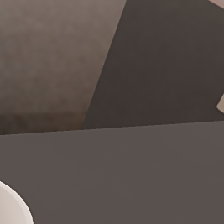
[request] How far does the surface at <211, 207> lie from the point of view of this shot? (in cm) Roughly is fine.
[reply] 39 cm
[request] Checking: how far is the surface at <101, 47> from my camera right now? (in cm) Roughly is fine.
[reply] 85 cm
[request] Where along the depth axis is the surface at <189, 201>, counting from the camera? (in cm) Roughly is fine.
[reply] 38 cm
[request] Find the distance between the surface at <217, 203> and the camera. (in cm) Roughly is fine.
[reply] 40 cm
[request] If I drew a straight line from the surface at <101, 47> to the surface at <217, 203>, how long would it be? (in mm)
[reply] 524 mm
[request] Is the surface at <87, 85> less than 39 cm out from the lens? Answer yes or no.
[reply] no
